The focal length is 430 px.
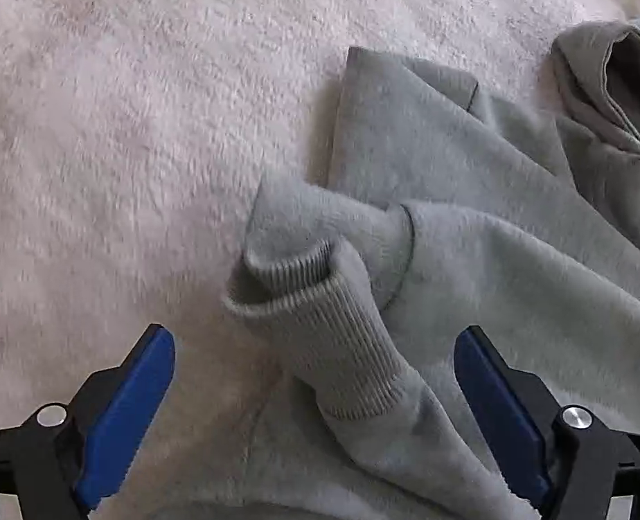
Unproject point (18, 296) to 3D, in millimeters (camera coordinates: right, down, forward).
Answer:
(-120, 18, 138)

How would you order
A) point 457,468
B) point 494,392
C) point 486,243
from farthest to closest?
point 486,243 → point 457,468 → point 494,392

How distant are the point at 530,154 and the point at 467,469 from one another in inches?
5.95

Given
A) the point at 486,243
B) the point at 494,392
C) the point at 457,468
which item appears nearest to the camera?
the point at 494,392

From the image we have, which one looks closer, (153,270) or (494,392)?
(494,392)

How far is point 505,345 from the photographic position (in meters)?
0.167

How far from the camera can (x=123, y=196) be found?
0.500 feet

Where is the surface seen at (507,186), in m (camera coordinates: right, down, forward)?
(0.086, -0.032, 0.179)

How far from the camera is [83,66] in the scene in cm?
15.4

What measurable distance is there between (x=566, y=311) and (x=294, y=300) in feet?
0.427

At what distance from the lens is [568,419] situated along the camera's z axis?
0.071 m

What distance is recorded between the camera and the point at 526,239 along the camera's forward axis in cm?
16.4

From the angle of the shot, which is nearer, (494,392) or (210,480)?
(494,392)

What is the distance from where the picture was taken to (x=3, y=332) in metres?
0.136

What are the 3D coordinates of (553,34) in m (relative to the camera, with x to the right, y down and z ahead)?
(0.159, -0.146, 0.222)

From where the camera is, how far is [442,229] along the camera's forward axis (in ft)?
0.509

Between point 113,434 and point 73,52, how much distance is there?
168 millimetres

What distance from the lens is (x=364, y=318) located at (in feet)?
0.401

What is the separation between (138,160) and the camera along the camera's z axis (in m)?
0.155

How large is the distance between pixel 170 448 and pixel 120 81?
153mm

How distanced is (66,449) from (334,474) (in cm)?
10.7

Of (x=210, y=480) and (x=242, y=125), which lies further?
(x=242, y=125)

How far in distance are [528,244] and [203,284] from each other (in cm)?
13.3
